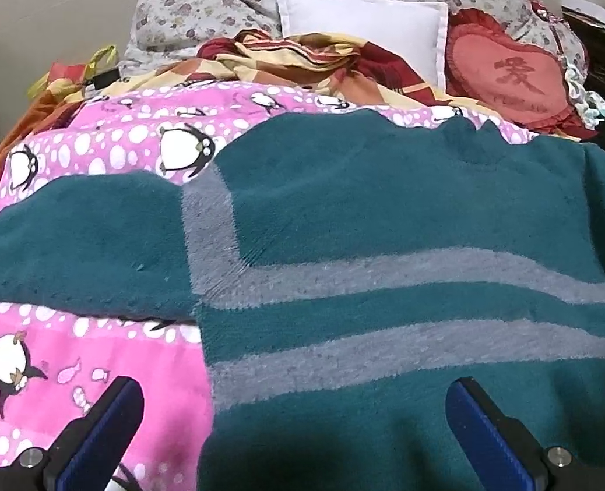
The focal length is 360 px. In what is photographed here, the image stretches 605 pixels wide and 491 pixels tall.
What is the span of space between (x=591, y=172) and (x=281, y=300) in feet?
1.06

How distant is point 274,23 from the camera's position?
0.75 metres

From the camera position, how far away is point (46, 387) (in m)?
0.16

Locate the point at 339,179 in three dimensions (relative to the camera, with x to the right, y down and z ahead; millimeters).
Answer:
(26, -46, 249)

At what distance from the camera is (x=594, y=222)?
0.853ft

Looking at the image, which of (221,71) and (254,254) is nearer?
(254,254)

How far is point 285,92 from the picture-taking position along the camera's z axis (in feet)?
1.56

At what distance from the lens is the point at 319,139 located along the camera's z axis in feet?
0.89

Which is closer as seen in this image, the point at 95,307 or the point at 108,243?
the point at 95,307

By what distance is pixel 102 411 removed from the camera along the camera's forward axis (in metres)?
0.08

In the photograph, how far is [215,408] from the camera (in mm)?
158

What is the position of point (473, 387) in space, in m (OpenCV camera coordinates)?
(0.053, 0.042, 0.094)

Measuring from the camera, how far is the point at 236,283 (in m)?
0.21

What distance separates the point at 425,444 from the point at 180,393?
0.418ft

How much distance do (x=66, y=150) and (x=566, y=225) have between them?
466 mm

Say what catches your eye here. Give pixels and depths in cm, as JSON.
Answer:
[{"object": "red heart cushion", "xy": [508, 75], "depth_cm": 68.2}, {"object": "white pillow", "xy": [362, 28], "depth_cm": 67.8}, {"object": "pink penguin blanket", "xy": [7, 349], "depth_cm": 16.8}]

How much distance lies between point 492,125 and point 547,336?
233 millimetres

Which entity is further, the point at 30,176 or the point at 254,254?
the point at 30,176
